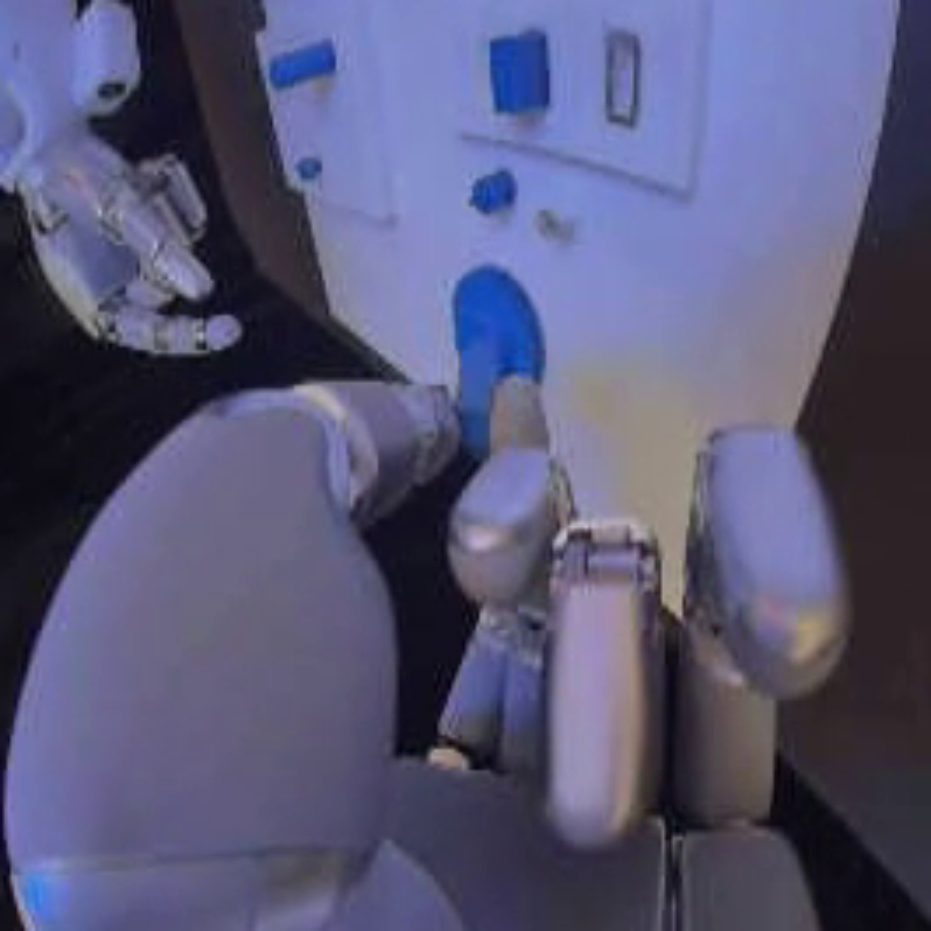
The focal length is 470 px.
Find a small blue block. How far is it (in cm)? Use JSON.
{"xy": [519, 68], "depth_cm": 13.3}
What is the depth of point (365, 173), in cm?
27.2
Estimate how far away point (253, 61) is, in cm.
33.8
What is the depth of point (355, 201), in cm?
29.6
